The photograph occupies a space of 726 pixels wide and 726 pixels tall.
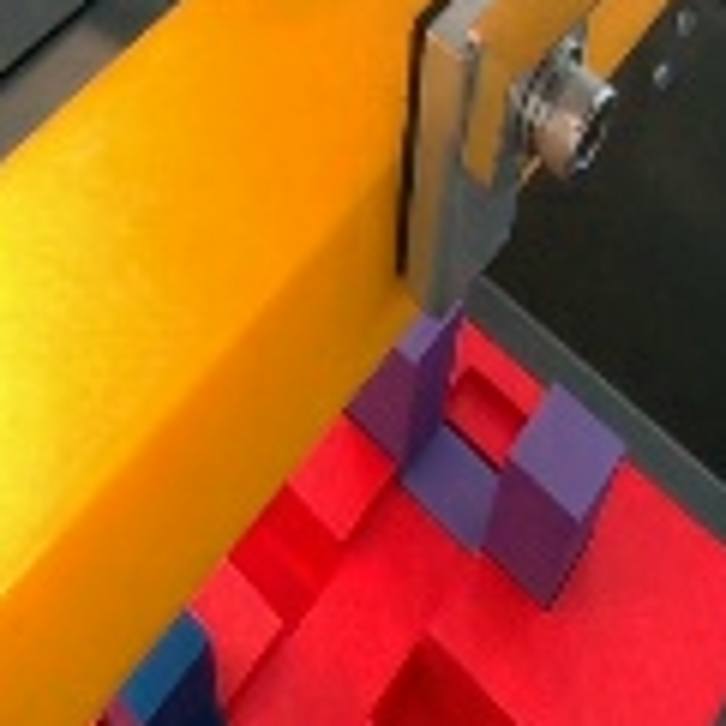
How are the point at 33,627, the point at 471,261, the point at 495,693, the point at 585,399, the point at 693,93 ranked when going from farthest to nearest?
1. the point at 585,399
2. the point at 693,93
3. the point at 495,693
4. the point at 471,261
5. the point at 33,627

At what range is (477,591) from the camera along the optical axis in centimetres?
36.3

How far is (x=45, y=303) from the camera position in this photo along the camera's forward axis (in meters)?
0.10

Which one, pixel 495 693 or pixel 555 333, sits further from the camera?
pixel 555 333

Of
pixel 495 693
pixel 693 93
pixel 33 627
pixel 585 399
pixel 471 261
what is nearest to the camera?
pixel 33 627

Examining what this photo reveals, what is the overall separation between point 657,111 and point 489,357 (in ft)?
0.33

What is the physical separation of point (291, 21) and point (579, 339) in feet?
1.19

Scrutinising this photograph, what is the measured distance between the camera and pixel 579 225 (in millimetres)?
439

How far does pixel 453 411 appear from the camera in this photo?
1.342 ft

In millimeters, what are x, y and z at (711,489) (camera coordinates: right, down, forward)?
(162, 44, 451)

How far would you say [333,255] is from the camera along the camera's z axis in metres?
0.12

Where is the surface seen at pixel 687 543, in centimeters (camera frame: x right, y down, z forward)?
(12.6, 5.3, 37.6)

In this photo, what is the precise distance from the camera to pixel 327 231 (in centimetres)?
11.5

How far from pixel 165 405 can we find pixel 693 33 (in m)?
0.32

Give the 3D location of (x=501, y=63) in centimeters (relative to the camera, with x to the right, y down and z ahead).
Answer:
(1.5, -2.4, 10.2)

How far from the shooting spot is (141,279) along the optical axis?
108 millimetres

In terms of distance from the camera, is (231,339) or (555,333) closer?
(231,339)

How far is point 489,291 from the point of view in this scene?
49.1cm

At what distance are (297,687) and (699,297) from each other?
0.21 m

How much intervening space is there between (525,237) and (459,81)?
365mm

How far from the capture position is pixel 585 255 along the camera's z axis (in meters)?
0.45

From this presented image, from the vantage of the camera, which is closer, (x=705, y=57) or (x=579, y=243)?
(x=705, y=57)

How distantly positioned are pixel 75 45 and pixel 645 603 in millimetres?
400
